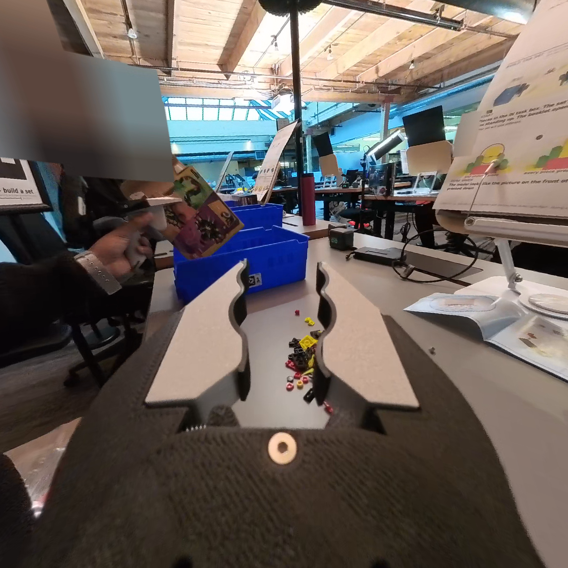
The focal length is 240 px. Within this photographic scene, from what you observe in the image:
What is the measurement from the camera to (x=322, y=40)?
13.747 feet

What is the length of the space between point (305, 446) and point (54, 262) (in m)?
0.474

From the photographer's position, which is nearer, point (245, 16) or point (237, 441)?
point (237, 441)

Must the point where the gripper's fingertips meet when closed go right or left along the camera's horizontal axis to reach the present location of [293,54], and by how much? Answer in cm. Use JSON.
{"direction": "right", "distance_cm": 6.0}

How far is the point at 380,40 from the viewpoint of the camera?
14.834ft

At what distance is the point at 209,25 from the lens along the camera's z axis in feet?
13.212

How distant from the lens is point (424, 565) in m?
0.037

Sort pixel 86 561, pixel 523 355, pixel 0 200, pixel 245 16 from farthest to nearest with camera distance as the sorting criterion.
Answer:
1. pixel 245 16
2. pixel 0 200
3. pixel 523 355
4. pixel 86 561

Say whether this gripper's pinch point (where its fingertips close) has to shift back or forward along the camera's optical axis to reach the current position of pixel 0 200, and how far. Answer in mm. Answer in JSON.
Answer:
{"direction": "forward", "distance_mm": 431}

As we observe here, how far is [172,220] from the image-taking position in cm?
46.7

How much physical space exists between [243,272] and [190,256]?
40.5 cm

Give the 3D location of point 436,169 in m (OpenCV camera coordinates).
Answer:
(1.182, -0.890, 1.846)

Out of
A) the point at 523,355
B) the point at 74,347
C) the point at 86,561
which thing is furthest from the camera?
the point at 74,347

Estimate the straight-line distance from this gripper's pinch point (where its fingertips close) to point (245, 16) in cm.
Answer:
577.3

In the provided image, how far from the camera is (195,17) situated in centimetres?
380.7

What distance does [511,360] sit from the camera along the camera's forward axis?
28.6cm

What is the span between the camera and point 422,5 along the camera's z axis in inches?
146.54

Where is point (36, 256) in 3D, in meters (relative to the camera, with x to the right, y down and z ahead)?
(-0.729, -0.080, 0.701)

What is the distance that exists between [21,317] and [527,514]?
1.851 feet

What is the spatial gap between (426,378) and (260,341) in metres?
0.308

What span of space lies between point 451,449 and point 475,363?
0.308m

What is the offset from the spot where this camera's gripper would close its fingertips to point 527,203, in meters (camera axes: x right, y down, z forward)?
(0.319, -0.091, 0.160)

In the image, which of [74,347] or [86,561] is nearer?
[86,561]

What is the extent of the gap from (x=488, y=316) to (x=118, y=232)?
58.6 centimetres

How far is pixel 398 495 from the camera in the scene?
4.4cm

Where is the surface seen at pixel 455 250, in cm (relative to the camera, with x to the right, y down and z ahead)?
(151.7, -29.7, 210.8)
